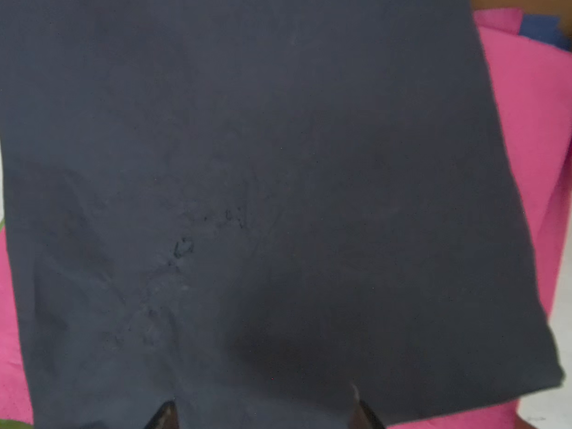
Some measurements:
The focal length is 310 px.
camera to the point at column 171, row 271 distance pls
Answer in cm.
approximately 12 centimetres
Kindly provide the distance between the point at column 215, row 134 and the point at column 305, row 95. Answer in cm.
approximately 4 centimetres
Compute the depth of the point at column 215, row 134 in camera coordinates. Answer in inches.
approximately 5 inches
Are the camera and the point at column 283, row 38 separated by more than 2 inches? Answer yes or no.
yes
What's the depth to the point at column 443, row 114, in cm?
approximately 12 centimetres
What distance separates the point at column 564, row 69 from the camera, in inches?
approximately 5 inches
